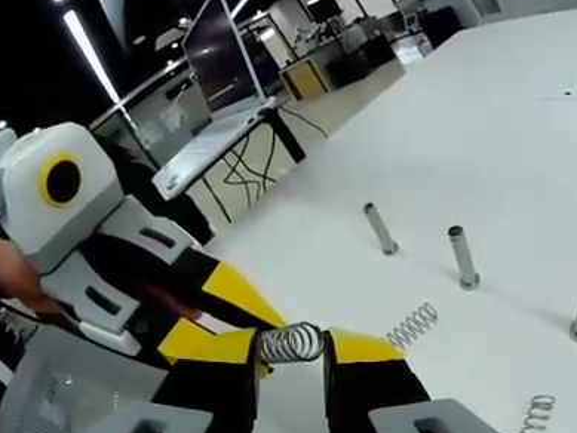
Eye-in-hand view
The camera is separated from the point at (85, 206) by 14.8 cm.
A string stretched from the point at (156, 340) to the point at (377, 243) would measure 25.1 cm.
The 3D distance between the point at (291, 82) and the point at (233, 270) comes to 564.8 cm.
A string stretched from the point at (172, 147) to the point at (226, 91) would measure 521.3 cm.
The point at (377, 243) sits 32.3 cm from the camera.
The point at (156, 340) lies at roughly 12.7 cm from the camera.
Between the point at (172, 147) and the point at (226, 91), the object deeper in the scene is the point at (172, 147).
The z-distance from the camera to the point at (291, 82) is 525.6 cm.
